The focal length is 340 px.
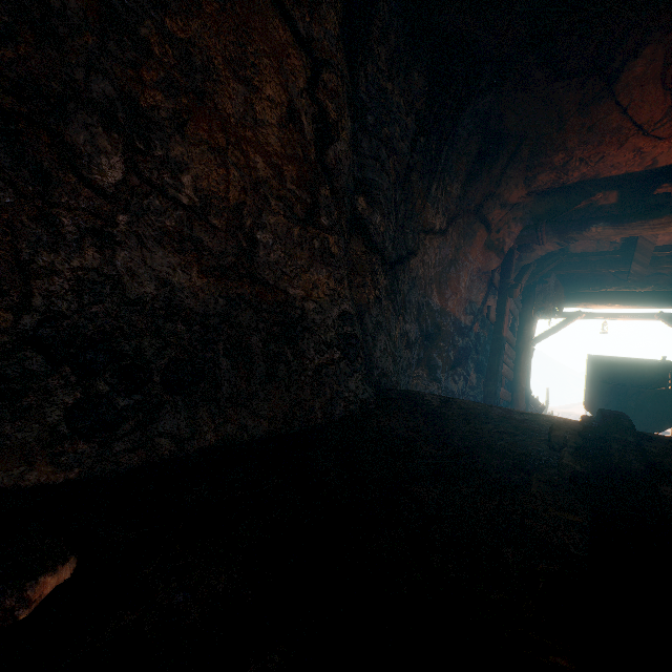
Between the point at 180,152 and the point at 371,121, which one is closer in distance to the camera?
the point at 180,152

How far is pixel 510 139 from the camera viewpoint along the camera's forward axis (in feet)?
16.7

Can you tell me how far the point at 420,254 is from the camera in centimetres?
473

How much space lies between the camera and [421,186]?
4266mm

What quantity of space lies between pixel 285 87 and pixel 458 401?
263cm

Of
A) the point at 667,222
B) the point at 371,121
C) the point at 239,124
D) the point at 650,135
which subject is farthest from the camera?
the point at 667,222

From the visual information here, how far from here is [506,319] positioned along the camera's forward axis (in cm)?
653

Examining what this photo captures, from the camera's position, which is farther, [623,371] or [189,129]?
[623,371]

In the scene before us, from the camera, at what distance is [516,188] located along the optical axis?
5523 millimetres

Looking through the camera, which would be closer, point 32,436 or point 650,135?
point 32,436

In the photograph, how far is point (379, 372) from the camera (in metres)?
3.16

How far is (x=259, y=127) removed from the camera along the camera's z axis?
227cm

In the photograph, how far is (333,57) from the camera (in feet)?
8.82

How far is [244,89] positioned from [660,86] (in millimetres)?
4943

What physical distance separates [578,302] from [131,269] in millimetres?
11560

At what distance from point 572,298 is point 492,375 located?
5659mm

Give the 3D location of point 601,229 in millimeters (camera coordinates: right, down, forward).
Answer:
(4420, -1777, 5602)

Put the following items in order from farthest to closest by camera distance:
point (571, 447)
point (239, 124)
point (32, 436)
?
point (239, 124) > point (32, 436) > point (571, 447)

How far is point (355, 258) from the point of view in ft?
10.8

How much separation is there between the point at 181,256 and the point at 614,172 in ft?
21.9

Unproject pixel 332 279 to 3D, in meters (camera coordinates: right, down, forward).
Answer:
(-0.03, -0.43, 2.60)

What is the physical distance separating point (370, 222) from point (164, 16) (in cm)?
210

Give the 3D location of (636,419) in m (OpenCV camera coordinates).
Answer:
(3.96, 1.10, 4.42)
